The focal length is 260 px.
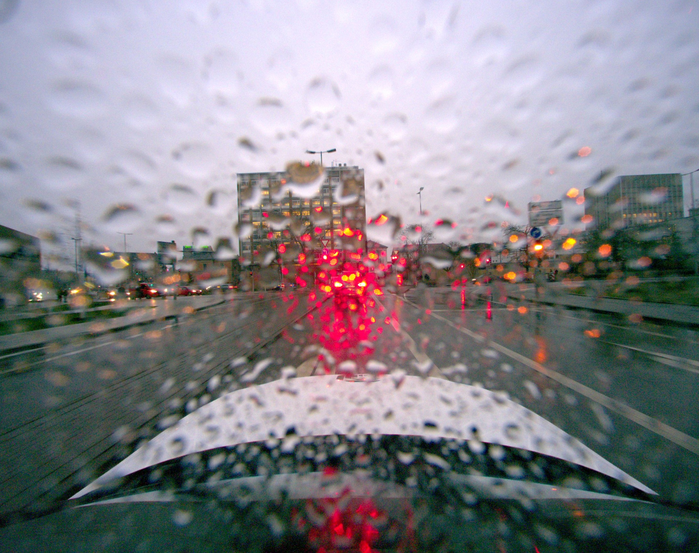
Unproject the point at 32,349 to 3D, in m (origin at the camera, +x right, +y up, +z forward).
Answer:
(-8.38, -1.91, 6.81)

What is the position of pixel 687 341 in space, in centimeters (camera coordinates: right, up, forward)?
(719, -141, 564)

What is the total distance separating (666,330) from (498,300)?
875 cm

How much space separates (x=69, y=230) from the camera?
1268 centimetres

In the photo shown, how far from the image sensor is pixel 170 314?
12135mm

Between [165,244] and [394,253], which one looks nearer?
[394,253]

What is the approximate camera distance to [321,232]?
73.4ft

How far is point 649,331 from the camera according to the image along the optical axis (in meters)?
6.50

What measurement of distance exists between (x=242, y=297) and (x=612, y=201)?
68.2 meters

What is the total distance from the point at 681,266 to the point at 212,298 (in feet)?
332

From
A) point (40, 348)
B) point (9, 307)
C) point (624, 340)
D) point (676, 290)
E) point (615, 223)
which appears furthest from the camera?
point (9, 307)

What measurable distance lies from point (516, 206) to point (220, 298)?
65759 mm

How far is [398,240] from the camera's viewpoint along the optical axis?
25.2 meters

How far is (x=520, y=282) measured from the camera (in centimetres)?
1490

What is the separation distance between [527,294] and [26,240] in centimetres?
4690

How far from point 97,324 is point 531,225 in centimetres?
2082

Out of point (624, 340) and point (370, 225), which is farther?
point (370, 225)

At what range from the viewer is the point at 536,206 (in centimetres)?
1423

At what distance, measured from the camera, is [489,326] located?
743 centimetres

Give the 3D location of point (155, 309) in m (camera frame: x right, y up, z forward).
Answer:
(-12.81, -2.16, 16.85)

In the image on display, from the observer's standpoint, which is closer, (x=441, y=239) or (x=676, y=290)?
(x=676, y=290)

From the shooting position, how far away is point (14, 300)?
24314 millimetres

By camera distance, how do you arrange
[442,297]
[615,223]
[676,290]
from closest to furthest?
[676,290] → [615,223] → [442,297]
